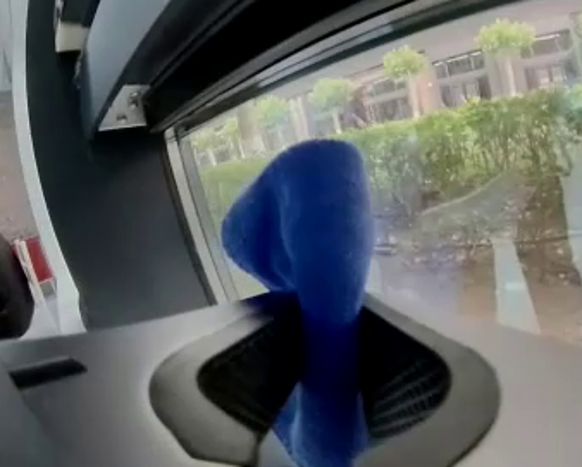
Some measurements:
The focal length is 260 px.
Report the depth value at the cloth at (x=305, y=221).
~0.099 m
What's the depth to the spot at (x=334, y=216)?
~0.096 m
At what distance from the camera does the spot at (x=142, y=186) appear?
~0.230 m
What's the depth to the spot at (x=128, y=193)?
~0.222 m
